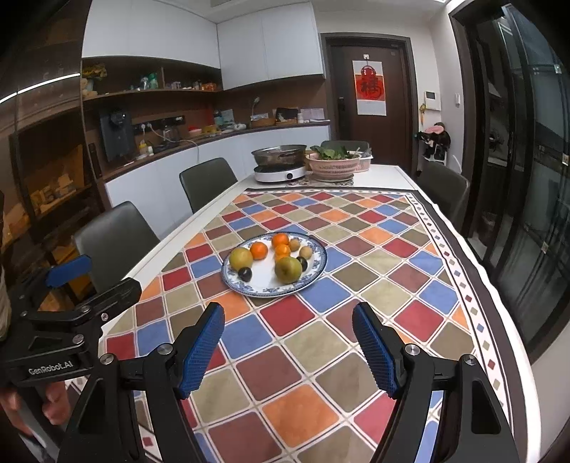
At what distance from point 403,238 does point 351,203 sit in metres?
0.248

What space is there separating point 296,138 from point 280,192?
136.1 centimetres

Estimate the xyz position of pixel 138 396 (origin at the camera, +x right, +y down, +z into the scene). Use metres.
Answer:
(-0.221, 0.222, 0.207)

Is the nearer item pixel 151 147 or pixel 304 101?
pixel 151 147

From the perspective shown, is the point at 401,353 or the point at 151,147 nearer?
the point at 401,353

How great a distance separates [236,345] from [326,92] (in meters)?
2.348

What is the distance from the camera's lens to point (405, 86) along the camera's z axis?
1680mm

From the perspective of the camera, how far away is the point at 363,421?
179mm

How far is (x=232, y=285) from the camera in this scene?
0.395 metres

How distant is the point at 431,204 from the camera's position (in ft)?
2.110

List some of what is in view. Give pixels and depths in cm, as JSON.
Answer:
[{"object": "blue-and-white plate", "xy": [265, 287], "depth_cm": 39.3}, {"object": "pears", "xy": [241, 258], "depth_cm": 42.1}]

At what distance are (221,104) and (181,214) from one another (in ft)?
5.323

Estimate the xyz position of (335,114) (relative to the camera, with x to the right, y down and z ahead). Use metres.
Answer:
(0.499, -1.395, 2.003)

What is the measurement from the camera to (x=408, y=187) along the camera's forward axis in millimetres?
799

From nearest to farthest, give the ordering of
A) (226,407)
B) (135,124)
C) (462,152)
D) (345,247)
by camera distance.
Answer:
(226,407) < (345,247) < (135,124) < (462,152)

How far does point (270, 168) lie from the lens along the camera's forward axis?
3.138ft

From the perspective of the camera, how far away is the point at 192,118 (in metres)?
1.808

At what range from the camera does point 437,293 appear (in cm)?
32.6
